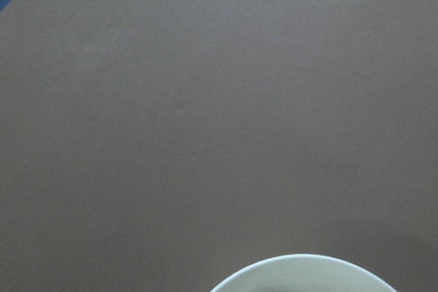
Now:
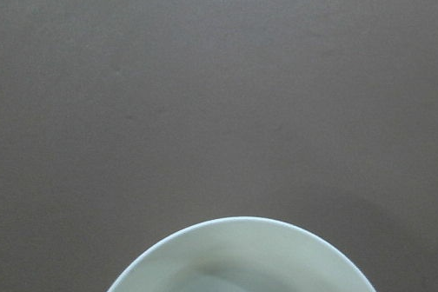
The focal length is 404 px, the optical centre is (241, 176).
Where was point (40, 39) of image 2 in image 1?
[112, 79]
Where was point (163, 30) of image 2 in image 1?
[222, 72]
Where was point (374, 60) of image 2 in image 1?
[416, 102]
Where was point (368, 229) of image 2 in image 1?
[411, 264]
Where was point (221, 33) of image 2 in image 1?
[274, 75]
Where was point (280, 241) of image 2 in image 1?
[335, 276]
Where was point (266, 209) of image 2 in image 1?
[316, 243]
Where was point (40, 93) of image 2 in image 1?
[112, 130]
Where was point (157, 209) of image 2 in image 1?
[217, 239]
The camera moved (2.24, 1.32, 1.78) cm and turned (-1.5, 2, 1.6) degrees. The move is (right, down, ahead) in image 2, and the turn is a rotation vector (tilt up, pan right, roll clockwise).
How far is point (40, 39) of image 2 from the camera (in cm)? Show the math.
Same point in image 1: (112, 79)
Lens distortion: small
With the camera's turn undone = (112, 79) rotated by (1.5, -2, -1.6) degrees = (92, 70)
Disparity in x = 92 - 40 = 52 px
Pixels from centre = 92 - 241 = -149 px
Depth = (focal length * move right - pixels from centre * move ahead) / disparity = (404 * 2.24 - (-149) * 1.78) / 52 = (904.96 - (-265.22)) / 52 = 1170.18 / 52 = 22.5 cm
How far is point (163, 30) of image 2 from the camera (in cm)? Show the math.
Same point in image 1: (222, 72)
Lens distortion: small
With the camera's turn undone = (222, 72) rotated by (1.5, -2, -1.6) degrees = (205, 61)
Disparity in x = 205 - 163 = 42 px
Pixels from centre = 205 - 241 = -36 px
Depth = (focal length * move right - pixels from centre * move ahead) / disparity = (404 * 2.24 - (-36) * 1.78) / 42 = (904.96 - (-64.08)) / 42 = 969.04 / 42 = 23.1 cm
